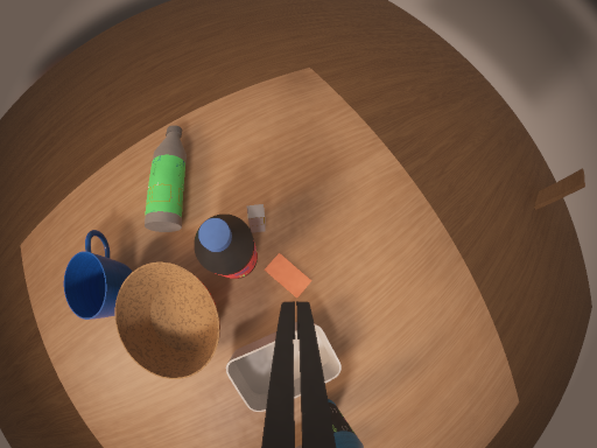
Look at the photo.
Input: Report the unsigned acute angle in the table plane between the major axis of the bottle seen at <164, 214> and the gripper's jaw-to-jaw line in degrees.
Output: 85
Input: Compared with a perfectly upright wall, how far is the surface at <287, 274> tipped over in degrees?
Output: 90
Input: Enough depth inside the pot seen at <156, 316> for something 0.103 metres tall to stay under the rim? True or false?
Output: false
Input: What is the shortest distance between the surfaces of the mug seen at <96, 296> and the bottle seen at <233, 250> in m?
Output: 0.142
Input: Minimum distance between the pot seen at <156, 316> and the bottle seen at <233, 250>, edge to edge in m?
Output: 0.019
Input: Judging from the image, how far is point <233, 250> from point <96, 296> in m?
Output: 0.300
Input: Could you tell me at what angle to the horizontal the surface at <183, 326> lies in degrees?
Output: 0
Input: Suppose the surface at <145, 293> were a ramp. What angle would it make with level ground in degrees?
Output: 69
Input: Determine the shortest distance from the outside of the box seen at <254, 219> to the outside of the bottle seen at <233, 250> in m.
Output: 0.011
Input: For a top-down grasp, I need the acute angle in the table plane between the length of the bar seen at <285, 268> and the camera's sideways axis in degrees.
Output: 40
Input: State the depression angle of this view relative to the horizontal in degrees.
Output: 72
